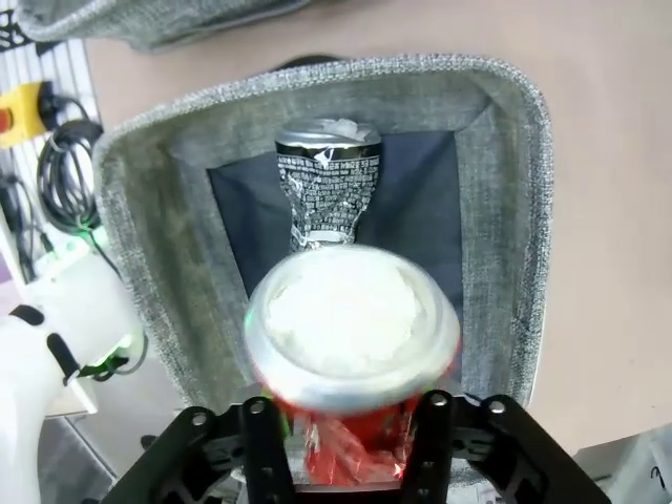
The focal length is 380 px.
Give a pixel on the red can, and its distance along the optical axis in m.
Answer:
(352, 314), 0.106 m

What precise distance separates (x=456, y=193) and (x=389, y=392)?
157mm

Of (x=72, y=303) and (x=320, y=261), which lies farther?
(x=72, y=303)

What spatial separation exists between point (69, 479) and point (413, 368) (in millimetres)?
3177

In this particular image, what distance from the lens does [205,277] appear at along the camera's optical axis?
0.877 ft

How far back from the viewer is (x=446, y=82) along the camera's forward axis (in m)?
0.185

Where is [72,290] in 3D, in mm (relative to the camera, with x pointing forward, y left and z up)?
(389, 324, -38)

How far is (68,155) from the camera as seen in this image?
0.386 meters

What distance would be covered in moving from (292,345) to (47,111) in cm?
49.3

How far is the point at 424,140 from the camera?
0.212 meters

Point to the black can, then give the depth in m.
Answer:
(328, 189), 0.189 m

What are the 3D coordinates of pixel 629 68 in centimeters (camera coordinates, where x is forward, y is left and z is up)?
(17.4, -19.3, 12.6)

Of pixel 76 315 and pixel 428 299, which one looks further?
pixel 76 315

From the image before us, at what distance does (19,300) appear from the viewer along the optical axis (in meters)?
0.462

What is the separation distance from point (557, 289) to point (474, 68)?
7.56 inches

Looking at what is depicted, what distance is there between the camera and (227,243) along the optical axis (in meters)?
0.258

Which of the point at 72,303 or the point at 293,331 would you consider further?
the point at 72,303

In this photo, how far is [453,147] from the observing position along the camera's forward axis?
8.26 inches

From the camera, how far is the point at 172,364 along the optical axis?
0.228m

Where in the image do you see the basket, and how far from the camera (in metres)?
(169, 243), 0.234 metres
